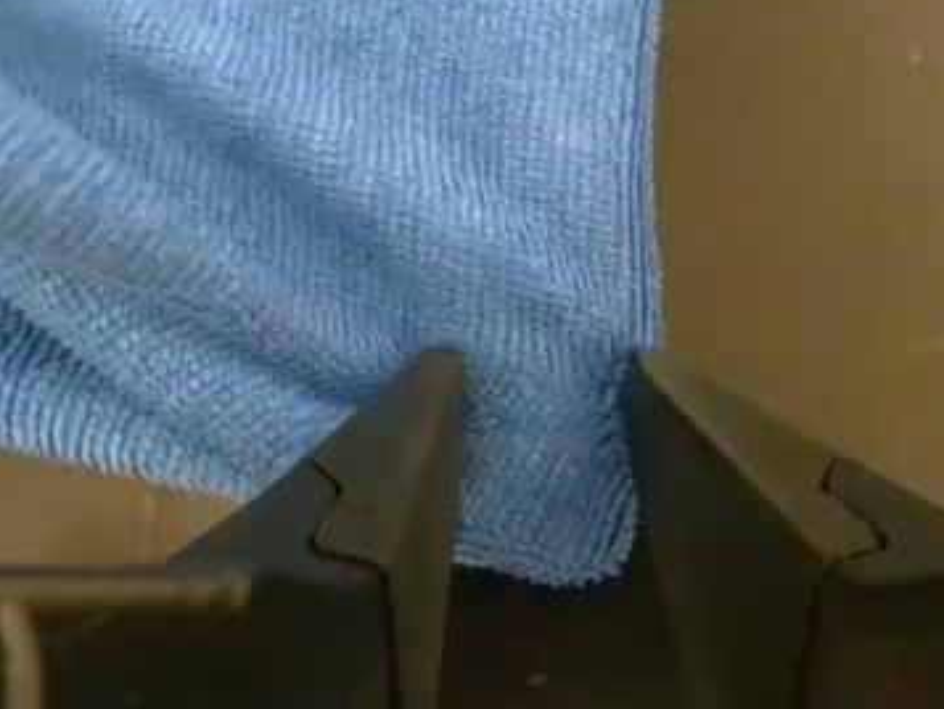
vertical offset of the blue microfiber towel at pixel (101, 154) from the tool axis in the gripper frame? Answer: Go 27 mm up.
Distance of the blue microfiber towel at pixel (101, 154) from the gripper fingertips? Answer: I estimate 68 mm.
